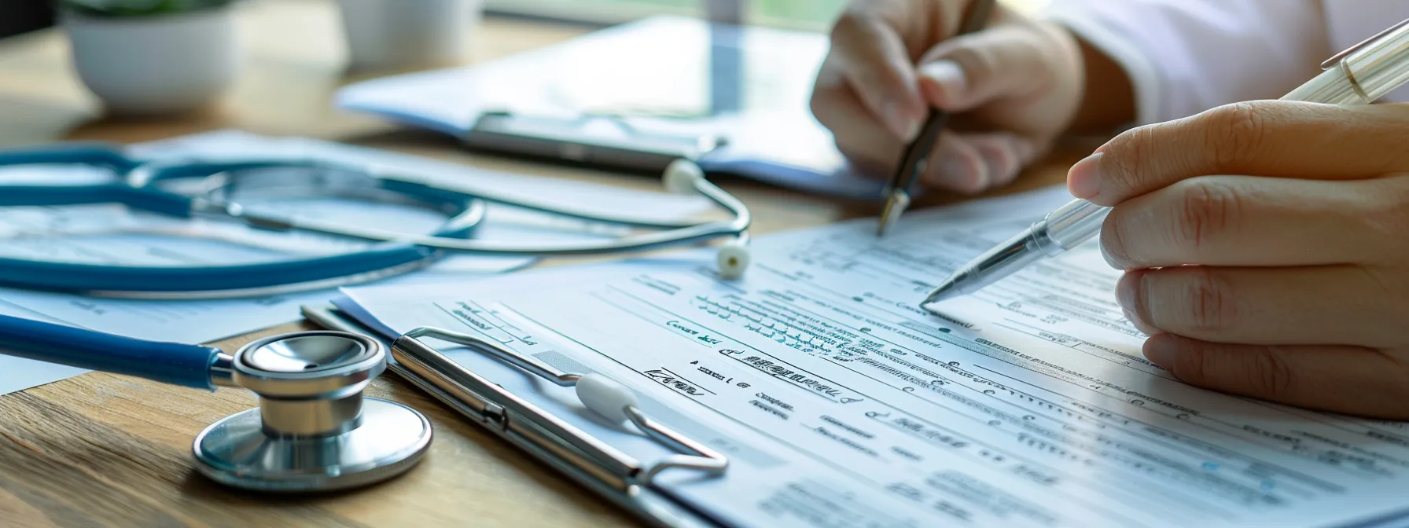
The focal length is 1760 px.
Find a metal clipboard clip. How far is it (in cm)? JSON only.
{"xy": [585, 140], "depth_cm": 63.6}
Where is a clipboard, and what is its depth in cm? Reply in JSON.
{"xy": [637, 104], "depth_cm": 69.3}
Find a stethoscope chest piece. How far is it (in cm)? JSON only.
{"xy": [310, 419], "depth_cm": 37.9}
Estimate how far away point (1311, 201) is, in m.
0.403
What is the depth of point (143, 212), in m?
0.571
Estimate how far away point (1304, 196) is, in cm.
40.4
